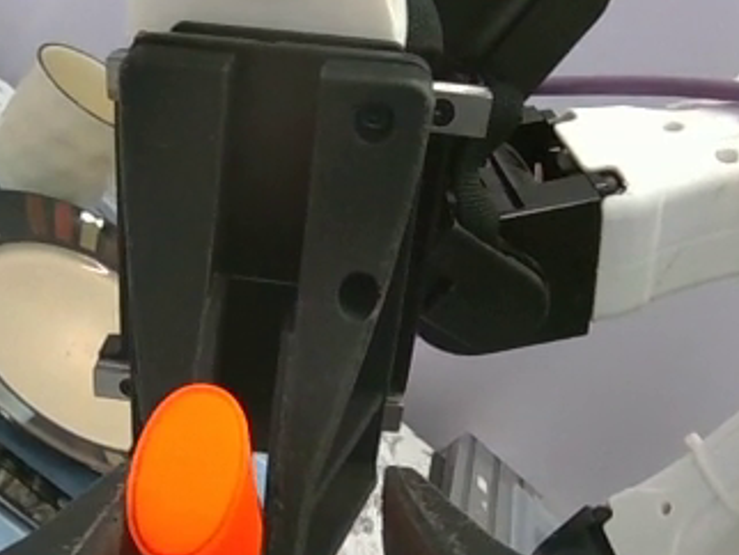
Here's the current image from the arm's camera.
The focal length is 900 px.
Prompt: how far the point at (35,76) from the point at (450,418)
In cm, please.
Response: 44.6 cm

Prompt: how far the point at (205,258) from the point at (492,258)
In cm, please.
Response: 13.0 cm

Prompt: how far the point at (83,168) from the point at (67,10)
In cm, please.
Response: 22.1 cm

